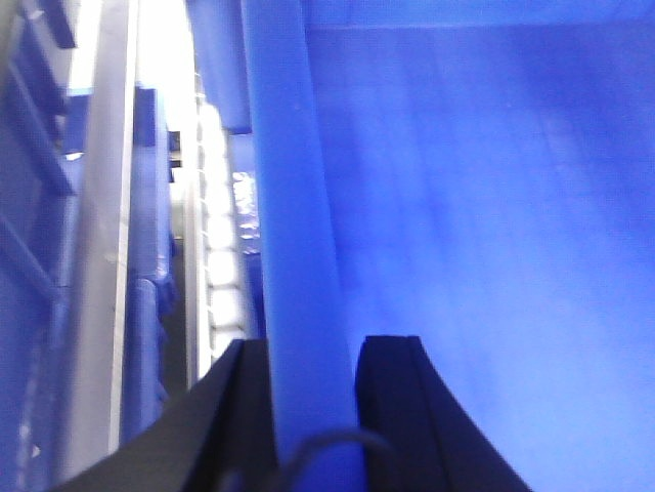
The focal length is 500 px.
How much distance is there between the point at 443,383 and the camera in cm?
9.2

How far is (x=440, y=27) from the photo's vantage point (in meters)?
0.35

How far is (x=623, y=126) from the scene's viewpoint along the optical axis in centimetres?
33.0

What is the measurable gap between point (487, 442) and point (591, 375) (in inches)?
8.94

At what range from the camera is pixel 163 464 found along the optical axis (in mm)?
69

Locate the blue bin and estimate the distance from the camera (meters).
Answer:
(490, 256), 0.286 meters

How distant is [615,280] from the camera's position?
28.7 cm

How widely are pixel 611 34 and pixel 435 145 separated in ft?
0.52

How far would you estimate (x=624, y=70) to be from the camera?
34.3 centimetres

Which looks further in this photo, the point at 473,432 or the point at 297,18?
the point at 297,18

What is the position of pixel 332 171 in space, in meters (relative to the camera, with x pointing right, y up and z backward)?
(0.011, 0.031, -0.308)

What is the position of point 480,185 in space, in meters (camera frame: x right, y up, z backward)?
(0.099, 0.023, -0.304)

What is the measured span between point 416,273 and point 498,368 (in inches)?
2.51

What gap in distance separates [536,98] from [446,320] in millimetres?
164

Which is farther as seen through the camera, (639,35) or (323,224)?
(639,35)

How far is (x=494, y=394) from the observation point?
10.18 inches

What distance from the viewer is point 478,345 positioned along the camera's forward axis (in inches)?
10.50

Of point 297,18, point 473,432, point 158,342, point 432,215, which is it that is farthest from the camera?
point 158,342
